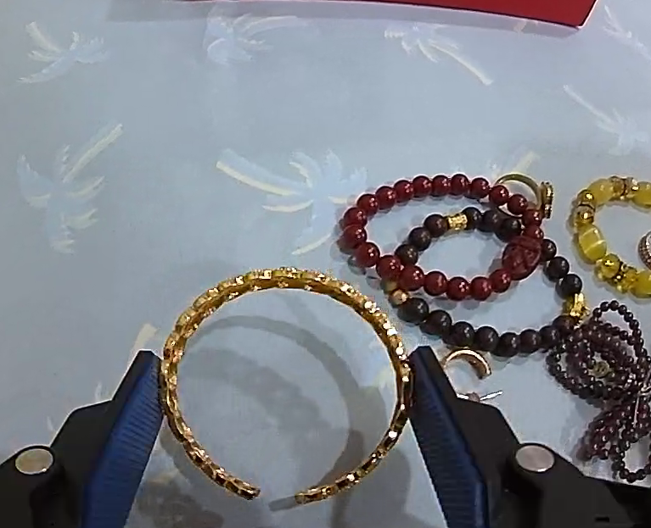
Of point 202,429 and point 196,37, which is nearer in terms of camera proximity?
point 202,429

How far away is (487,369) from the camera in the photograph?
0.15 meters

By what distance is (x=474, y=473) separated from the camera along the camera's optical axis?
0.08 m

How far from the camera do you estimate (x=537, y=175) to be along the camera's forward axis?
0.20 m

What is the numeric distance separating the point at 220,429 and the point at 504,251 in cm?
10.6

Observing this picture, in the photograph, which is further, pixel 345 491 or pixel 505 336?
pixel 505 336

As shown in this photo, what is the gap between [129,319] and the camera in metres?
0.14

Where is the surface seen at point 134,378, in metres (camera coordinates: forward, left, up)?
(0.104, 0.040, -0.025)

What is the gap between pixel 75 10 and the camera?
20.8 centimetres

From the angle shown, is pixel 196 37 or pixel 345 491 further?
pixel 196 37

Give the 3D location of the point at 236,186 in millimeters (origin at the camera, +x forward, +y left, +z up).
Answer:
(172, 30, 26)

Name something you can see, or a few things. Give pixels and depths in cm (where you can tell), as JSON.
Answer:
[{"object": "gold chain-link open cuff bangle", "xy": [281, 380]}, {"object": "pale palm-print bench", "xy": [77, 113], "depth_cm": 17.6}]

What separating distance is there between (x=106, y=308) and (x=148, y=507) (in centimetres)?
5.9

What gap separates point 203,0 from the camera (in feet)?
0.74

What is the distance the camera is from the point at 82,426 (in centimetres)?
8.5

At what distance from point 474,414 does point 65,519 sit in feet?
0.24

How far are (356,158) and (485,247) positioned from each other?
5.7cm

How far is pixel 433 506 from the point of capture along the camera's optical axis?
0.431 ft
